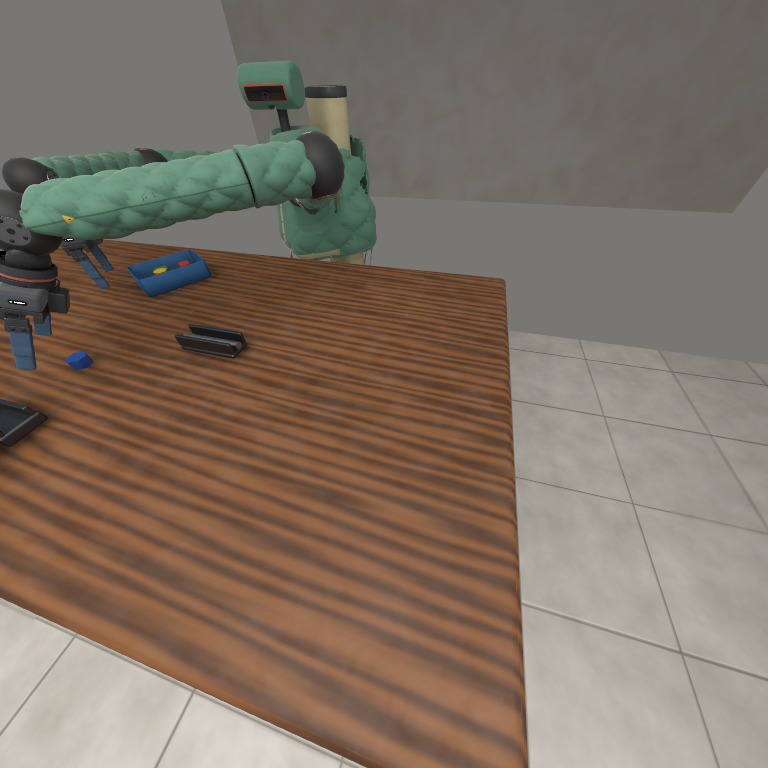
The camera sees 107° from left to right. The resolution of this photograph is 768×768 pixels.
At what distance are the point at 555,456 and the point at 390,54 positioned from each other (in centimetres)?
476.2

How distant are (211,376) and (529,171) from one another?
483.3 centimetres

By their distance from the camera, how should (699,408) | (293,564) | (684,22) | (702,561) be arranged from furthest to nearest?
(684,22)
(699,408)
(702,561)
(293,564)

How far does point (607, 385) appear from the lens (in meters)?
1.580

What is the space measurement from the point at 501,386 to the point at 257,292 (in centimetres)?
65.9

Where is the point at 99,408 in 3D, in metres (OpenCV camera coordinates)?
(-0.494, 0.043, 0.492)

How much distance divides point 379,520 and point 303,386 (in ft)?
0.895

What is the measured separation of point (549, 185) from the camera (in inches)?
149.86

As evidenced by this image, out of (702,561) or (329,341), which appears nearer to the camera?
(329,341)

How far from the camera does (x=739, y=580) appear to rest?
95.5 centimetres

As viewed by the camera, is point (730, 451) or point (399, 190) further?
point (399, 190)

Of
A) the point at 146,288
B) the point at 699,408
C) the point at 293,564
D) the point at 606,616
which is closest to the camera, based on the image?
the point at 293,564

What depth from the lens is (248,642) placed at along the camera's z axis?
10.96 inches

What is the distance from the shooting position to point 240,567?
323mm

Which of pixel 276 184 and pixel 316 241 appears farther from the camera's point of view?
pixel 316 241

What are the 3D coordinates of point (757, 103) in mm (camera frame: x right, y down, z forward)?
(3854, -2894, 2922)

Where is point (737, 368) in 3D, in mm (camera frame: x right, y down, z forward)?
(2060, -90, 1650)

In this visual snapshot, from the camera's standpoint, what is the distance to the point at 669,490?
116.9 cm

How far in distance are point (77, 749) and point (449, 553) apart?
1.227 metres

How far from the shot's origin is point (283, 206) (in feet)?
3.964

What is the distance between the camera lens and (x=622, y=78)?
303.5 cm

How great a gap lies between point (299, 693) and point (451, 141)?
5.040m

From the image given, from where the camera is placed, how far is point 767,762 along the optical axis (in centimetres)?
70.1
